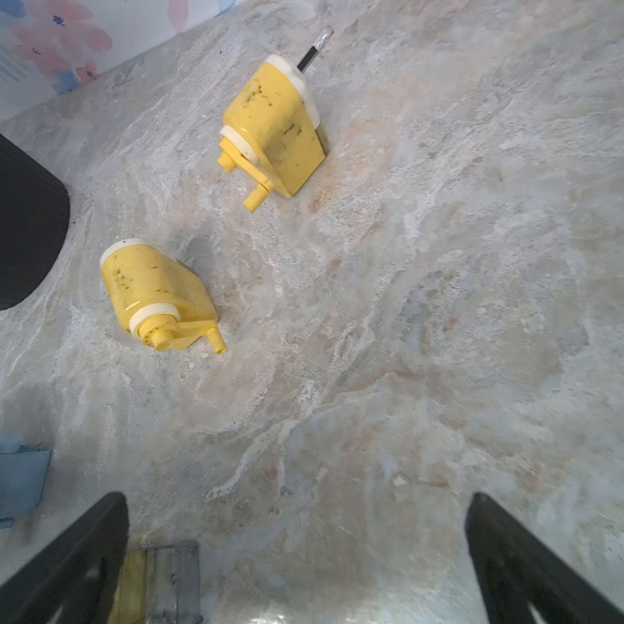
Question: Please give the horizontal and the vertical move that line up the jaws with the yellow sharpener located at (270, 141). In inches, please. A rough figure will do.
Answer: Left: 1 in, up: 3 in.

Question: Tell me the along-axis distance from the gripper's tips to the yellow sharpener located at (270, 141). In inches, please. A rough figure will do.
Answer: ~9 in.

